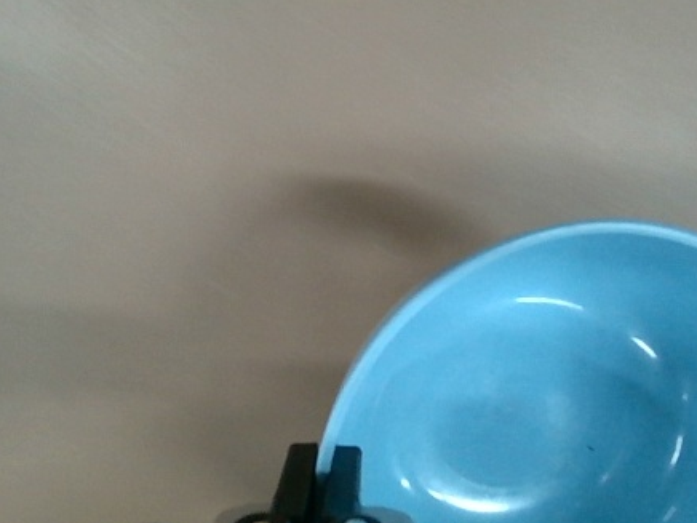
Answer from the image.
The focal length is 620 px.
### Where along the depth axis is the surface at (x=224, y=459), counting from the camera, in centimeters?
24.4 cm.

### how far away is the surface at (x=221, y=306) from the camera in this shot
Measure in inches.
9.0 in.

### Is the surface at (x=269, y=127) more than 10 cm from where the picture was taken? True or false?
True.

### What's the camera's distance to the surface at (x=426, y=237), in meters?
0.231 m.

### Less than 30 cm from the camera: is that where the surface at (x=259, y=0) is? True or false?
True.

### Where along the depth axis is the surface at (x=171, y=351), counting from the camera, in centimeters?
23.2 cm.

